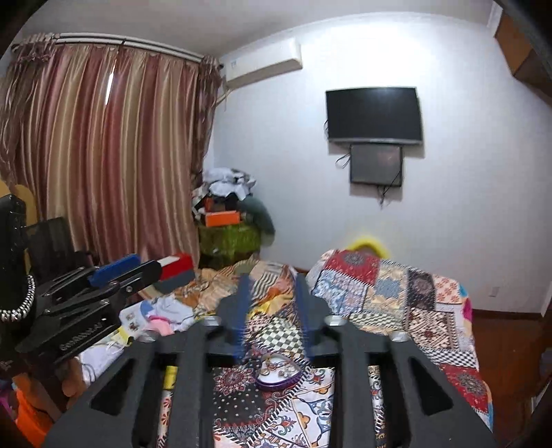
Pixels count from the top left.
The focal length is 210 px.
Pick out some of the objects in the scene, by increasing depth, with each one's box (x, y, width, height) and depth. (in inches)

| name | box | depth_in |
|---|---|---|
| purple heart-shaped box | [255, 353, 47, 39] | 15.4 |
| black flat-screen television | [326, 87, 97, 58] | 47.0 |
| black flat-screen television | [350, 144, 53, 43] | 52.1 |
| white air conditioner | [225, 39, 78, 50] | 56.8 |
| yellow round object | [347, 238, 43, 21] | 60.4 |
| orange box | [205, 211, 35, 16] | 67.0 |

